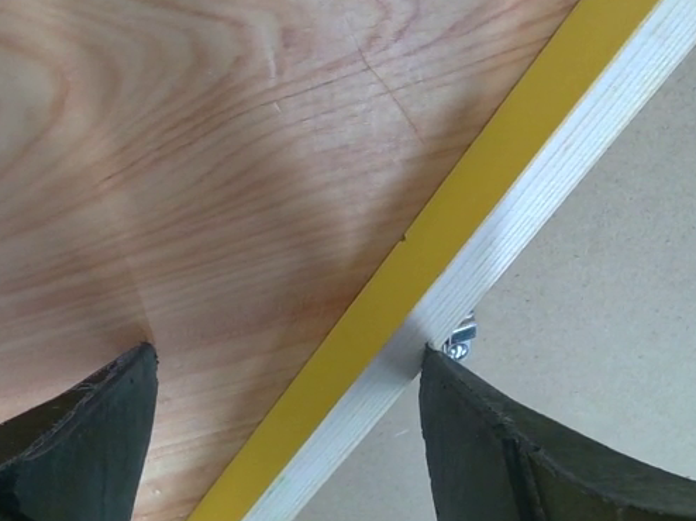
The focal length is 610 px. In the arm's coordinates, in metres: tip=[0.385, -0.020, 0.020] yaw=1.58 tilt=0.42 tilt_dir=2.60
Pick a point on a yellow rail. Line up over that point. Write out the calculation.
Yellow rail: at (500, 171)
Going straight down, the gripper lands at: (276, 335)
Offset right in the image ≈ 0.046 m
Offset up in the image ≈ 0.047 m
Image right, in the arm's axes = (cos(yaw), sin(yaw)) = (cos(1.58), sin(1.58)) = (-0.009, 1.000)
Image up, in the arm's axes = (-sin(yaw), cos(yaw)) = (-1.000, -0.009)
Move = offset right × image right + offset up × image up = 0.046 × (-0.009, 1.000) + 0.047 × (-1.000, -0.009) = (-0.047, 0.046) m
Goal = tip + move = (0.385, -0.020) + (-0.047, 0.046) = (0.338, 0.026) m
Length of the move = √((-0.047)² + 0.046²) = 0.066 m
Lined up to begin with (within 0.02 m)? 0.066 ≥ 0.02, so no
